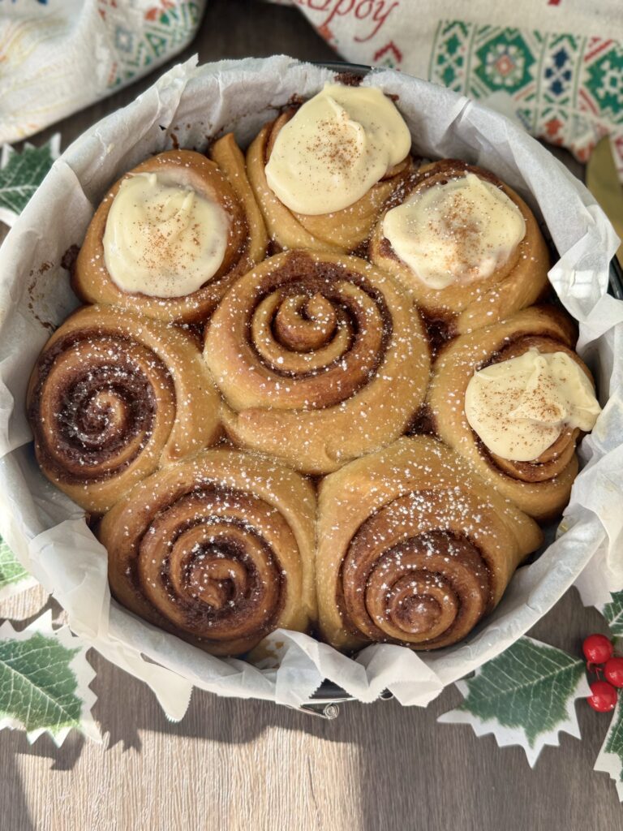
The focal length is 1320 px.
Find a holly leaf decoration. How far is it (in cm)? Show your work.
Position in the image: (524, 697)
Endpoints: (440, 721), (586, 679)
Span in pixels = sqrt((586 - 440)**2 + (721 - 679)**2) = 152 px
Actual span ~ 6.5 cm
Distance from the camera = focal length * actual span / span in pixels = 1320 * 6.5 / 152 = 56.4 cm
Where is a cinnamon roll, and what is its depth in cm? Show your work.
Position in the image: (316, 359)
Endpoints: (212, 319), (421, 399)
Span in pixels = sqrt((421 - 212)**2 + (399 - 319)**2) = 224 px
Actual span ~ 8.9 cm
Distance from the camera = focal length * actual span / span in pixels = 1320 * 8.9 / 224 = 52.4 cm
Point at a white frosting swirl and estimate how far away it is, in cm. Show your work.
Position in the image: (336, 148)
Endpoints: (276, 194), (393, 105)
Span in pixels = sqrt((393 - 276)**2 + (194 - 105)**2) = 147 px
Actual span ~ 6.0 cm
Distance from the camera = focal length * actual span / span in pixels = 1320 * 6.0 / 147 = 53.9 cm
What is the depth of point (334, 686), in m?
0.52
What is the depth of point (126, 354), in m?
0.53
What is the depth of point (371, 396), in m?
0.52
